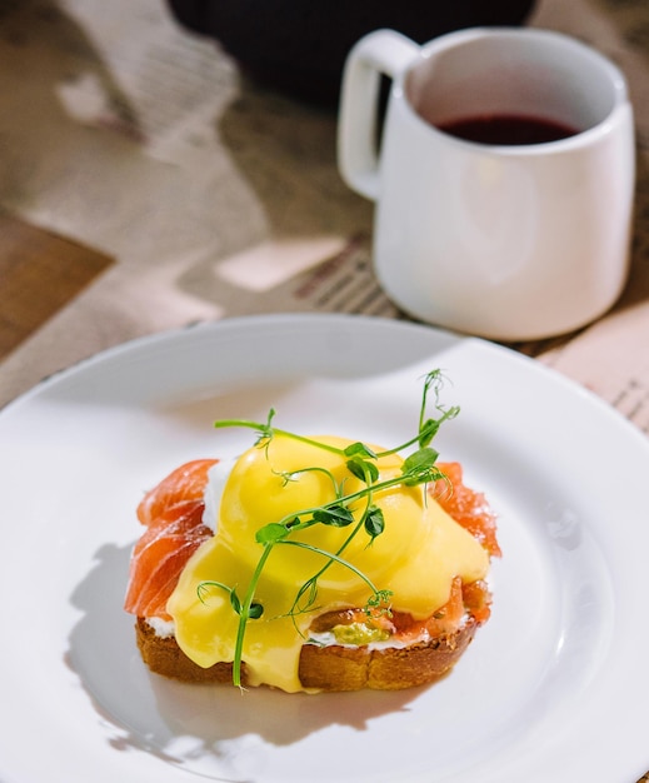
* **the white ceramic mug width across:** 4 inches
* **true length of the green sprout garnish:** 4 inches
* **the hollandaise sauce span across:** 3 inches
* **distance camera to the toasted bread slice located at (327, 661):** 19 inches
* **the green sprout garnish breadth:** 3 inches
